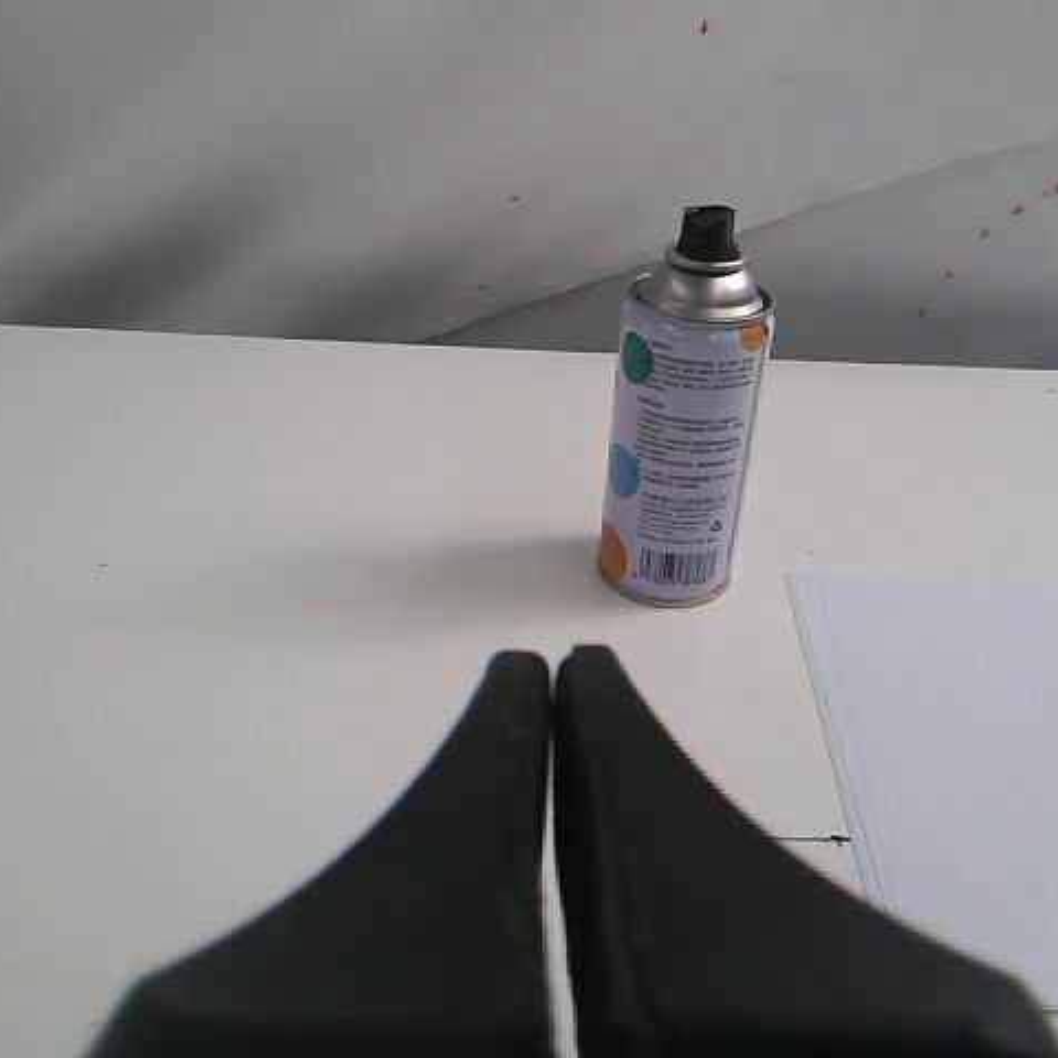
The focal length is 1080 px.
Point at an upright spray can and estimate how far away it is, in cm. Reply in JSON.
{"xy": [686, 430], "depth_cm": 38.5}
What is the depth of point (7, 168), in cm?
72.1
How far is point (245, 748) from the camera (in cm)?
37.8
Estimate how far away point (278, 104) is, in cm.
70.0
